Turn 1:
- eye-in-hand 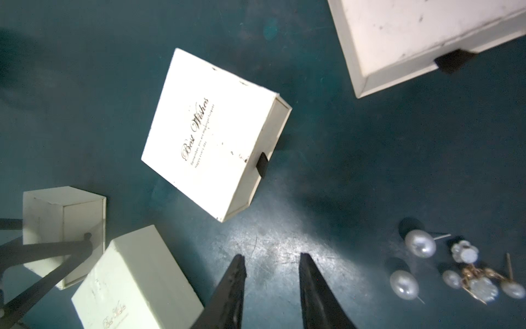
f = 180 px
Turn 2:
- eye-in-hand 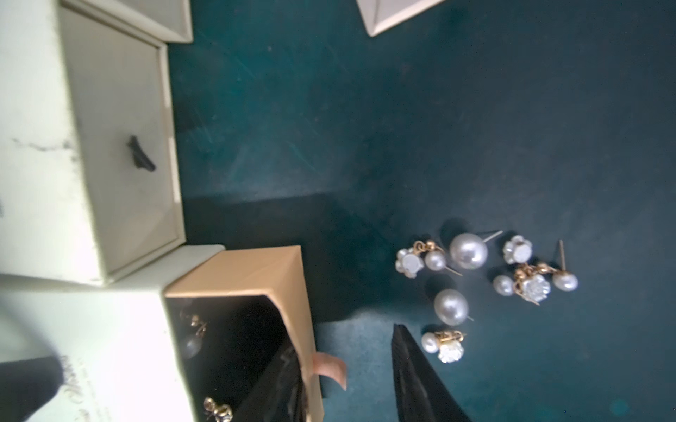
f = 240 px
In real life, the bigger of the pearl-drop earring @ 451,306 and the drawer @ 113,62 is the drawer.
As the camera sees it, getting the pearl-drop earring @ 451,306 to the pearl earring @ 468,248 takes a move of 4mm to the right, 24mm up and 6mm back.
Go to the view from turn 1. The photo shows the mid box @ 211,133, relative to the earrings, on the left.
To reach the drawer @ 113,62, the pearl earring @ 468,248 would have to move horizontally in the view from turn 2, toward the left.
